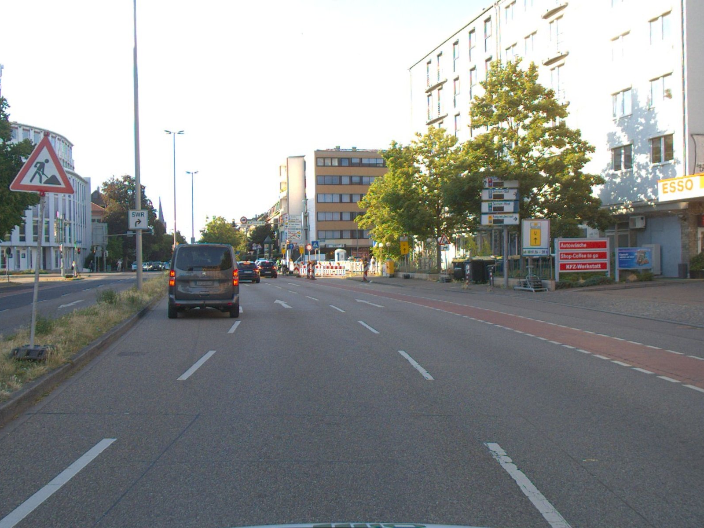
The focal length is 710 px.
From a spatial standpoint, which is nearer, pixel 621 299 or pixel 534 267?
pixel 621 299

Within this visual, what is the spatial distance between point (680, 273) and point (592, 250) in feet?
15.4

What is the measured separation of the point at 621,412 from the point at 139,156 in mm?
24849

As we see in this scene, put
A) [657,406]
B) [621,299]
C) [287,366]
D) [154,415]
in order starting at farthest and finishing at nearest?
[621,299], [287,366], [657,406], [154,415]

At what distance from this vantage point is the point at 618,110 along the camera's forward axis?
130ft

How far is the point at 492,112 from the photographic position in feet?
120

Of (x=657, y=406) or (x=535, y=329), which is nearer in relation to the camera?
(x=657, y=406)

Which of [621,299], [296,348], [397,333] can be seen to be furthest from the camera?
[621,299]

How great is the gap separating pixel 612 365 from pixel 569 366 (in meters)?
0.64

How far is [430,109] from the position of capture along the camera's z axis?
6166 centimetres

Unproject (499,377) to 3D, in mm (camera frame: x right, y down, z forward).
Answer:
(1907, 1402, 9243)

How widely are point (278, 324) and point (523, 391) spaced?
9019 millimetres

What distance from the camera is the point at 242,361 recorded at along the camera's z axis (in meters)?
10.6

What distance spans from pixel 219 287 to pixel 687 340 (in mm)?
10562

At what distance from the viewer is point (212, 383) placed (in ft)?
28.8

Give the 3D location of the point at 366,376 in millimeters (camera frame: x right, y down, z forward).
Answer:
(191, 1403, 9326)

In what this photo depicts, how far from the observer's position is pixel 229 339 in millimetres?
13469

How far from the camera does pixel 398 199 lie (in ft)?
162

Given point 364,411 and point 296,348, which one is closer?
point 364,411

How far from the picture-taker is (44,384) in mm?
7978

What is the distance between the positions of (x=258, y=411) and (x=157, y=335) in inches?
296

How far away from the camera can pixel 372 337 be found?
45.6 feet

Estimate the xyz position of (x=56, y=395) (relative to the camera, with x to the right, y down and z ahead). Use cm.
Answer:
(-340, 144, 808)
